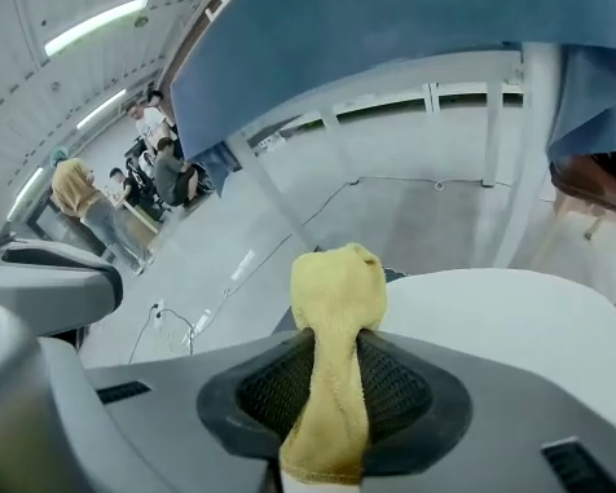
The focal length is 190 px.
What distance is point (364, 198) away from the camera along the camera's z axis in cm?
95.6

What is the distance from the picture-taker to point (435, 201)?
0.72m

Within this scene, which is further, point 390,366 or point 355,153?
point 355,153

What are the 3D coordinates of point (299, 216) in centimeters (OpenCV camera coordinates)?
(-5.1, -17.3, 113.3)

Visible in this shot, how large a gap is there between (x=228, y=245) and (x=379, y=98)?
189.0 centimetres

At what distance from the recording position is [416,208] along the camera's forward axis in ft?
2.46

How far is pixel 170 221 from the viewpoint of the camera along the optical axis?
277.4 centimetres

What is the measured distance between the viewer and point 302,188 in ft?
4.42

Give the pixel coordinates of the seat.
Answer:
[527,328]

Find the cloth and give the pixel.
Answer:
(337,303)

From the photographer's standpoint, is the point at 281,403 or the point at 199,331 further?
the point at 199,331

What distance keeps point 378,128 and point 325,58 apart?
1.59m

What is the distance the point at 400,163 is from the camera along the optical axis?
3.272 feet

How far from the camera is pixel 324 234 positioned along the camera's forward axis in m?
0.94

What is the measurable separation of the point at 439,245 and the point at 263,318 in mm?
751

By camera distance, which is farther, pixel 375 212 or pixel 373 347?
pixel 375 212

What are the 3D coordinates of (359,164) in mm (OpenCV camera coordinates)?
(331, -542, 1193)

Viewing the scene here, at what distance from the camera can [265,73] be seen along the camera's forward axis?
0.24 meters

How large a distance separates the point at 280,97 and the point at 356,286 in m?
0.31
